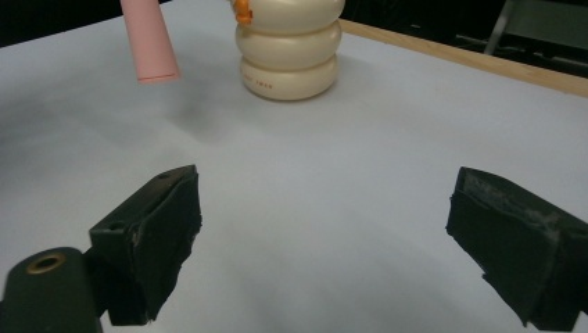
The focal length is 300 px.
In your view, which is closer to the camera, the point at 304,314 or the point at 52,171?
the point at 304,314

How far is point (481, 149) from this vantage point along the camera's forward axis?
0.797ft

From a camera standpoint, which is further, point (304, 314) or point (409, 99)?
point (409, 99)

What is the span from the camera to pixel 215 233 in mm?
192

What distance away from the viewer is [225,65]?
14.15 inches

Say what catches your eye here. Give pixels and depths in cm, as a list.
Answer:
- cup (289, 45): 25.7 cm

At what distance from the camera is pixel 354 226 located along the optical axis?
19.4cm

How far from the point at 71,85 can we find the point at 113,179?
187mm

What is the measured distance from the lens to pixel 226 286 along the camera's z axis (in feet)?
0.550

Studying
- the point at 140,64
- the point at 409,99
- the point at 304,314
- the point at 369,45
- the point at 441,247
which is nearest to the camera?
the point at 304,314

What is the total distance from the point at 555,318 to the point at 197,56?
1.322 feet

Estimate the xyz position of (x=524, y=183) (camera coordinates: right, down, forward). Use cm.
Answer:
(16.6, 1.3, 21.5)

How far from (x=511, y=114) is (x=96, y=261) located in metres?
0.331

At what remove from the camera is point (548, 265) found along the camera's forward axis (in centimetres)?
6.2

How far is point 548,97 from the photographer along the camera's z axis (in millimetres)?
296

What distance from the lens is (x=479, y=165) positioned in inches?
9.06

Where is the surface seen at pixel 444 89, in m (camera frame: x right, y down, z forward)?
(0.156, -0.079, 0.311)

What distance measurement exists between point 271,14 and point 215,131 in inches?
4.22
